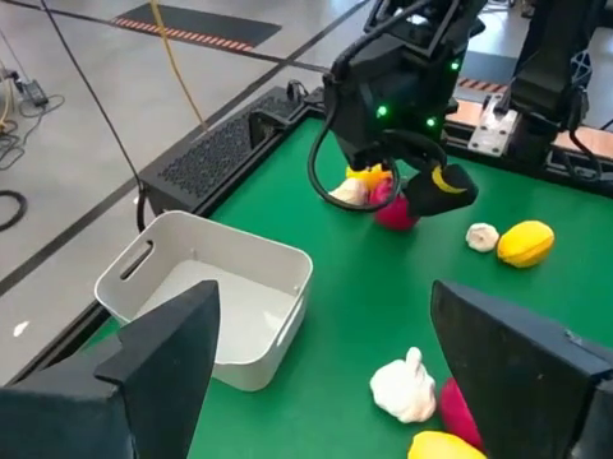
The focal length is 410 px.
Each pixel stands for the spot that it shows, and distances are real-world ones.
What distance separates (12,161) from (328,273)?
236.0 centimetres

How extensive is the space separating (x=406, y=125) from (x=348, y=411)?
0.926 feet

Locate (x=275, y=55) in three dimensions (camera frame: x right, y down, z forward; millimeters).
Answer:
(-230, -1265, 3003)

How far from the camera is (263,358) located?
361 mm

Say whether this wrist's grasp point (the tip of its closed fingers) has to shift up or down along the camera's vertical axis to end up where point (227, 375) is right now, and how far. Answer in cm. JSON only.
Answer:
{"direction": "down", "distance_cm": 11.9}

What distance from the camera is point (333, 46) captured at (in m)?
3.072

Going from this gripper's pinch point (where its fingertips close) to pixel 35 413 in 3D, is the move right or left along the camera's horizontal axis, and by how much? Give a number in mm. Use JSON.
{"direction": "left", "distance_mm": 33}

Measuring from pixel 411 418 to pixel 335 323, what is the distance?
130 millimetres

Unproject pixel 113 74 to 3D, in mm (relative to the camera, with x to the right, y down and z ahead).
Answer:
(-1378, -1104, 2876)

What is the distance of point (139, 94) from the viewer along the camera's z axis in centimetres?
266.1

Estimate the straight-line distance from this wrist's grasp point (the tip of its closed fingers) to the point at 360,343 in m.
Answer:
0.358

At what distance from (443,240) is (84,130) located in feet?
7.952

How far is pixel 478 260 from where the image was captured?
52.4 centimetres

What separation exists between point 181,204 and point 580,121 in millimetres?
829

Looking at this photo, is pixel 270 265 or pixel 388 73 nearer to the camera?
pixel 388 73

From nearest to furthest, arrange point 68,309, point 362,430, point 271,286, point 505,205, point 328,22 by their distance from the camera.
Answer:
1. point 362,430
2. point 271,286
3. point 505,205
4. point 68,309
5. point 328,22

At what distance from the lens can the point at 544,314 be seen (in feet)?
1.541

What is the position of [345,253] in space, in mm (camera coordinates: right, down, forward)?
(50, 31, 538)

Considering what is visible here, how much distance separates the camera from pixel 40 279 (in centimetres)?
159.2

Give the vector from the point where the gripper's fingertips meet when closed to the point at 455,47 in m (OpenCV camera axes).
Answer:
(0.115, -0.168, 0.231)

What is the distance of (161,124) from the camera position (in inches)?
94.48

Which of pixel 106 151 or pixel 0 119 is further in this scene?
pixel 0 119

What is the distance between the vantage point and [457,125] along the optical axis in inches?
28.23

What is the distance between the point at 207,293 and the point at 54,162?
2.479 m

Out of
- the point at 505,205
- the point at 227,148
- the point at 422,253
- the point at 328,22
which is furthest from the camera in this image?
the point at 328,22

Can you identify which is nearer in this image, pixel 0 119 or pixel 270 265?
pixel 270 265

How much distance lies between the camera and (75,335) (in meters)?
0.439
